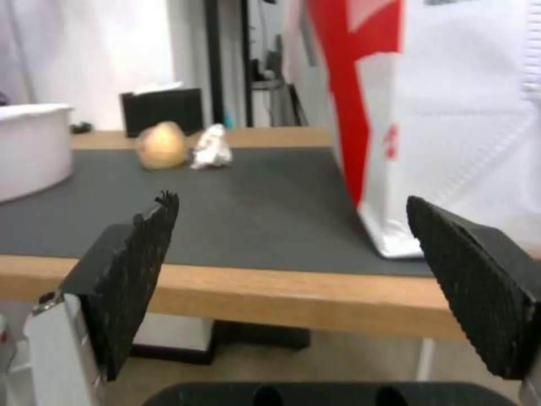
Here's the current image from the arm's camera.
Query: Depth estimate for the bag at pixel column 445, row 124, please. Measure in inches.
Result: 8.3
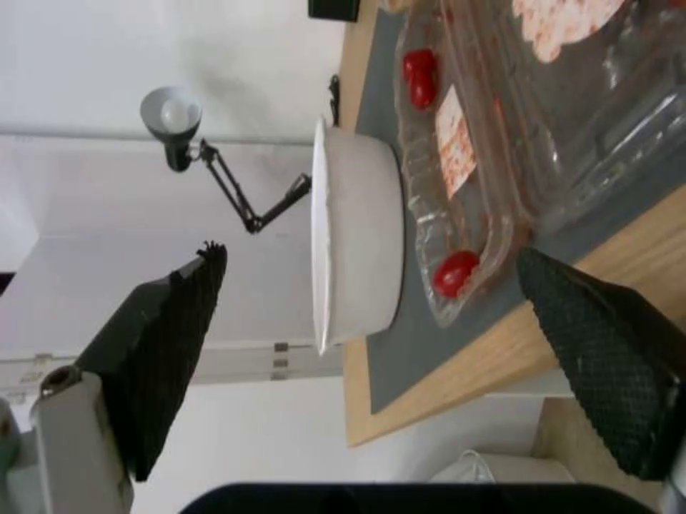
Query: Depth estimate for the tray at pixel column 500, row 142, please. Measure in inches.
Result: 7.7
